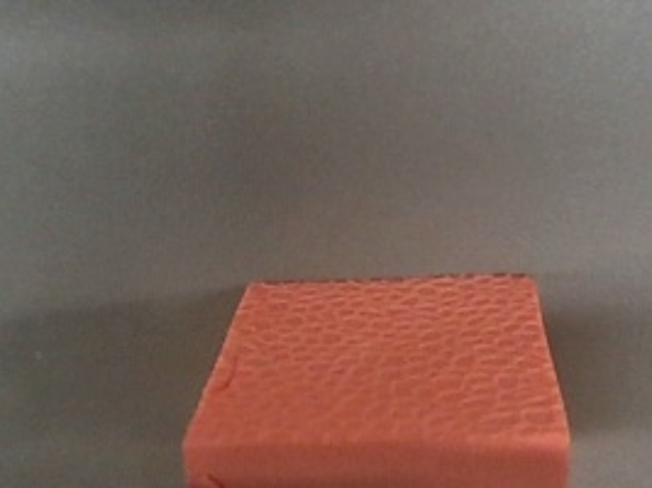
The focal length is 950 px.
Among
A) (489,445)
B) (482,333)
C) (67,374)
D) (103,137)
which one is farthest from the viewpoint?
(67,374)

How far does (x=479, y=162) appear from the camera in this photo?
0.597 ft

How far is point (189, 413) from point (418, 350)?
0.067m

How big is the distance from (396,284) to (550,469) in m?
0.063

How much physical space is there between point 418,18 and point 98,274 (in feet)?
0.275

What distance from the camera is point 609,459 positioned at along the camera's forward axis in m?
0.205

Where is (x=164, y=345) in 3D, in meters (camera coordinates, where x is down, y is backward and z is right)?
(0.021, -0.204, -0.033)

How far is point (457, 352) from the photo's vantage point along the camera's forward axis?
0.162 metres

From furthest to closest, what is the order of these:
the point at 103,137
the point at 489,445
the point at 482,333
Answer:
the point at 103,137
the point at 482,333
the point at 489,445

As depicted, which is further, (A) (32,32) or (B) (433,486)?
(A) (32,32)

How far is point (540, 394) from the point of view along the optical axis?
147 millimetres

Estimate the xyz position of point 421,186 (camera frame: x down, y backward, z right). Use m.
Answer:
(-0.011, -0.185, 0.019)

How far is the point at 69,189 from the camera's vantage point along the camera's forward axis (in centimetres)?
19.2

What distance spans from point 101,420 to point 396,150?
89mm

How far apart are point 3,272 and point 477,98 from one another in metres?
0.103

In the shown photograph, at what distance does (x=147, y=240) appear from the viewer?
0.195 m

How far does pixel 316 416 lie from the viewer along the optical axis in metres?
0.146

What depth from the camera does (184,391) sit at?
0.208m

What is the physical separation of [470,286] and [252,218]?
45 millimetres

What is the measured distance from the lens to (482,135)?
7.09 inches

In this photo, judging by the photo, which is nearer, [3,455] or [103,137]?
[103,137]

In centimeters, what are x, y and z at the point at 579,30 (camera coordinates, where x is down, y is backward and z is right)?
(-4.0, -17.1, 4.7)

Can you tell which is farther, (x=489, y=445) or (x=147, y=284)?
(x=147, y=284)
